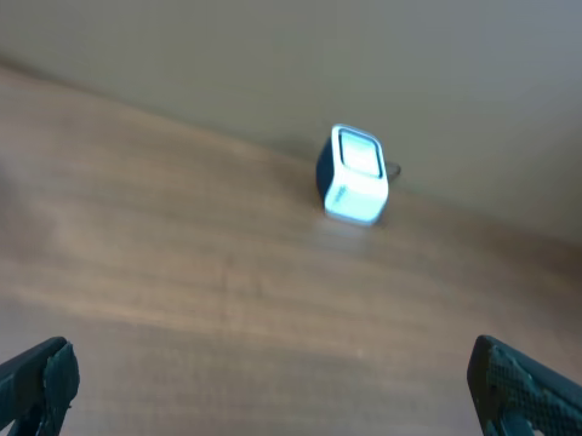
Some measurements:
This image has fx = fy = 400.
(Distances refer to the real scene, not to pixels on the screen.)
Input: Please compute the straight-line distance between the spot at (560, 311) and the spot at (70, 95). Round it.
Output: Approximately 80cm.
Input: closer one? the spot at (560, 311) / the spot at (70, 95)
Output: The spot at (70, 95).
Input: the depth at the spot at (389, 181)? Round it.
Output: Approximately 74cm.
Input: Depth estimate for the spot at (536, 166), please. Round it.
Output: Approximately 76cm.
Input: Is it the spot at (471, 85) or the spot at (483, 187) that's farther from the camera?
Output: The spot at (483, 187).
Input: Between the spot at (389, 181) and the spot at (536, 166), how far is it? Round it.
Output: Approximately 29cm.
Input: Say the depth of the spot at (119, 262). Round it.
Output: Approximately 34cm.
